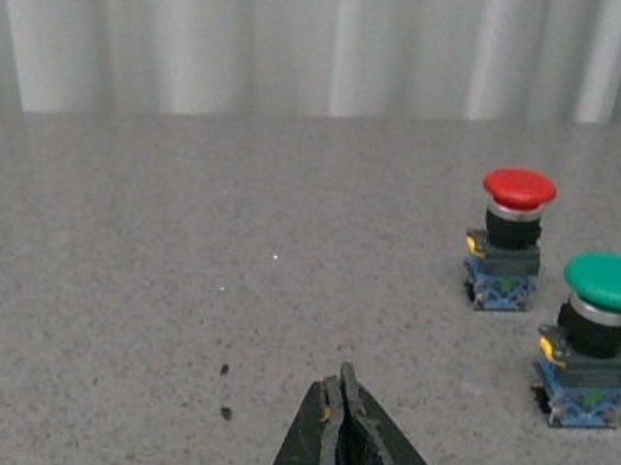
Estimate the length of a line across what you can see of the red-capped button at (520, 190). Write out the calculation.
Real size ~ 3.6 cm
Edge pixels: (487, 190), (556, 190)
Apparent size = 556 - 487 = 69 px
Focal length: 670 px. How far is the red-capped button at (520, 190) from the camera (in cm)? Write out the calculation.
Distance from the camera = focal length * real size / apparent size = 670 * 3.6 / 69 = 35.0 cm
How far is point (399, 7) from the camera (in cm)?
64.2
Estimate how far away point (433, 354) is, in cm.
35.0
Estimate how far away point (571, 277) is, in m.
0.282
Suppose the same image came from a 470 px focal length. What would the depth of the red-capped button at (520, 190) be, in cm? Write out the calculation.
Distance from the camera = focal length * real size / apparent size = 470 * 3.6 / 69 = 24.5 cm
